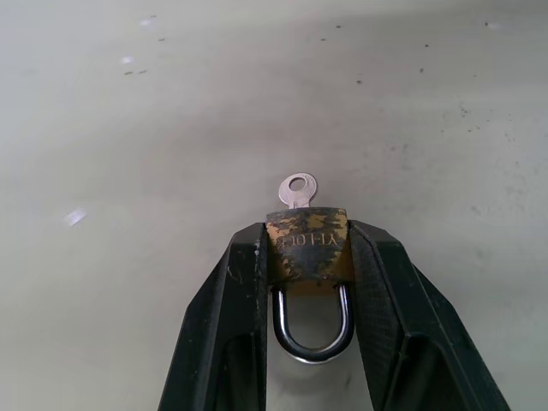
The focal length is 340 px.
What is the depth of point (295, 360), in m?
0.08
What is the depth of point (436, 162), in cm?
11.7
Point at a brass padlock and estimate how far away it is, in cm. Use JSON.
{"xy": [308, 243], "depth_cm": 8.7}
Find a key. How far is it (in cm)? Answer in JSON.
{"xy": [296, 187], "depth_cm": 10.9}
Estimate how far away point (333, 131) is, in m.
0.13
